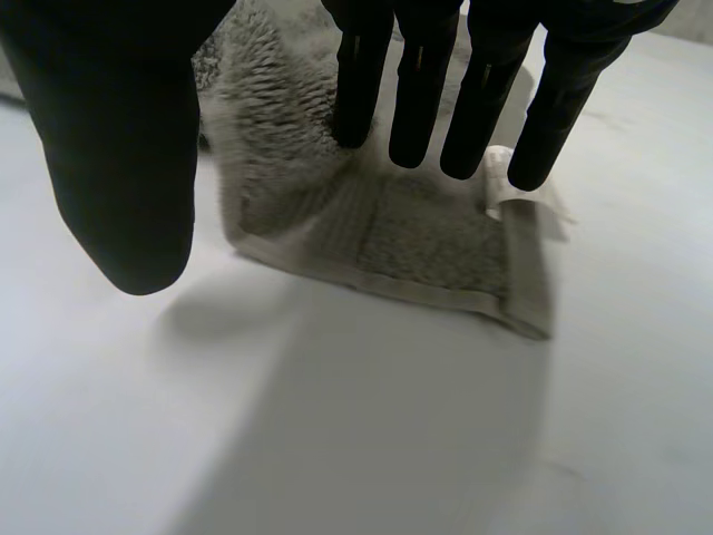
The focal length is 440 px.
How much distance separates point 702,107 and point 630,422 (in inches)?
13.11

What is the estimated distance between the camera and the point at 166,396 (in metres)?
0.115

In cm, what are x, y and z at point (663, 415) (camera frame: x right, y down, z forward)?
(9.1, 4.4, 12.7)

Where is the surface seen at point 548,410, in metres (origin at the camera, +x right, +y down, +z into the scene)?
(0.057, 0.042, 0.126)

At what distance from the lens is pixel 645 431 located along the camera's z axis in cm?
12.5

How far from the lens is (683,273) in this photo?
17.9cm

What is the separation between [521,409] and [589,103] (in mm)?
274

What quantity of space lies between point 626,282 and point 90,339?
18.7 cm

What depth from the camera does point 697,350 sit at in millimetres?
148

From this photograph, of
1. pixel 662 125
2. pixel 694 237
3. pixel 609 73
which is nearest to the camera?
pixel 694 237

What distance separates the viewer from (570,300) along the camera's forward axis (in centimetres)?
15.8

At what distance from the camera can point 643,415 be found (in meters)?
0.126

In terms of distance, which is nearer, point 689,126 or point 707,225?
point 707,225

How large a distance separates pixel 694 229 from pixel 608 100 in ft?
0.519

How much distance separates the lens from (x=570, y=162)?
240mm

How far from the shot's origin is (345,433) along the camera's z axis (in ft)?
0.376

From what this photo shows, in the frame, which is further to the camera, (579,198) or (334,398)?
(579,198)

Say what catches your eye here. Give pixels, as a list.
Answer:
- white tag [517, 191]
